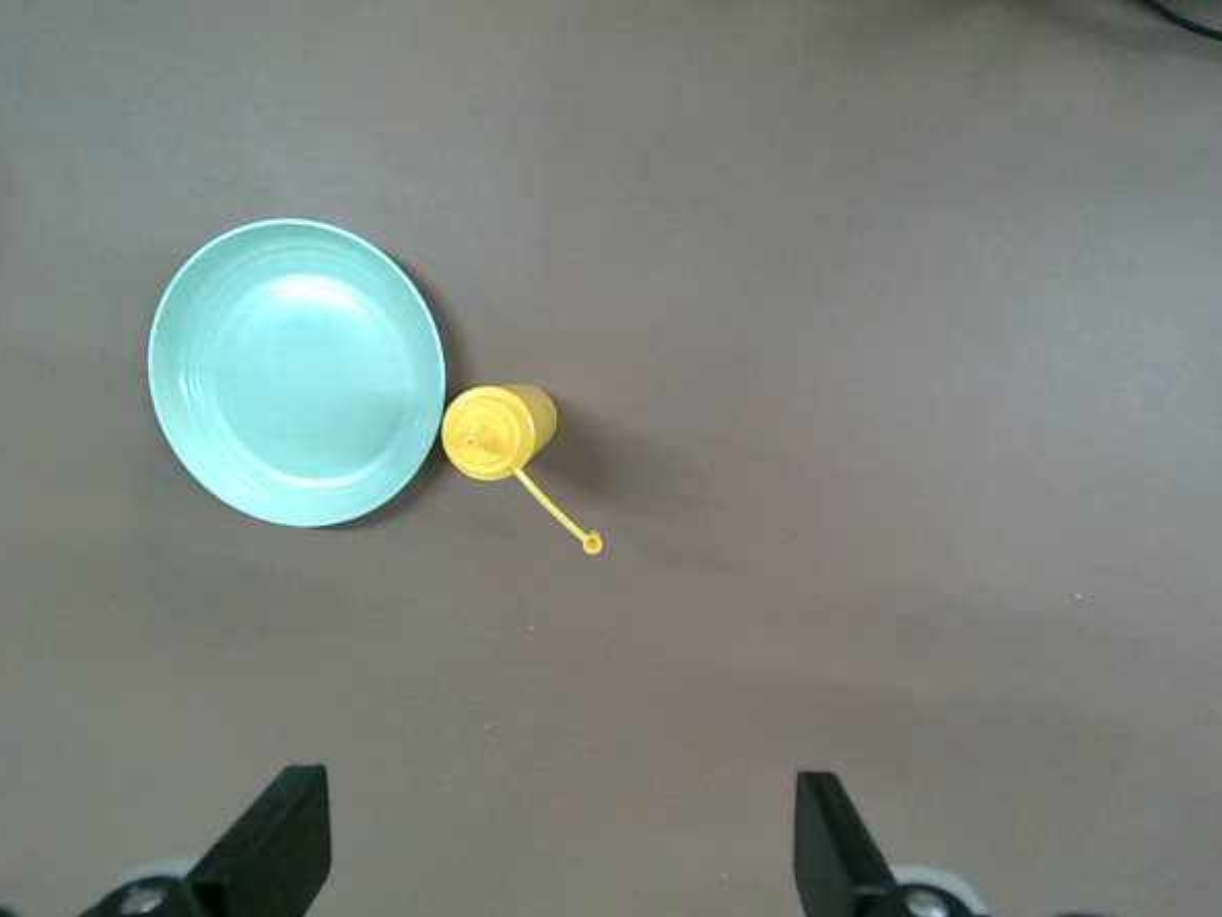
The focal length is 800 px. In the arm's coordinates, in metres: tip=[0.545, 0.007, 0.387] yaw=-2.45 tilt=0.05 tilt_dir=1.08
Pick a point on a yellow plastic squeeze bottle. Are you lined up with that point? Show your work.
Yellow plastic squeeze bottle: pixel (499, 423)
Where the gripper would land: (626, 508)
Error right in the picture ≈ -0.057 m
Error up in the picture ≈ 0.065 m
Picture right, in the arm's axes = (cos(yaw), sin(yaw)) = (cos(-2.45), sin(-2.45)) = (-0.770, -0.638)
Picture up, in the arm's axes = (-sin(yaw), cos(yaw)) = (0.638, -0.770)
Move = error right × picture right + error up × picture up = -0.057 × (-0.770, -0.638) + 0.065 × (0.638, -0.770) = (0.085, -0.014) m
Target = tip + move = (0.545, 0.007) + (0.085, -0.014) = (0.630, -0.007) m
Length of the move = √(0.085² + (-0.014)²) = 0.086 m
Lined up (within 0.02 m)? 0.086 ≥ 0.02, so no
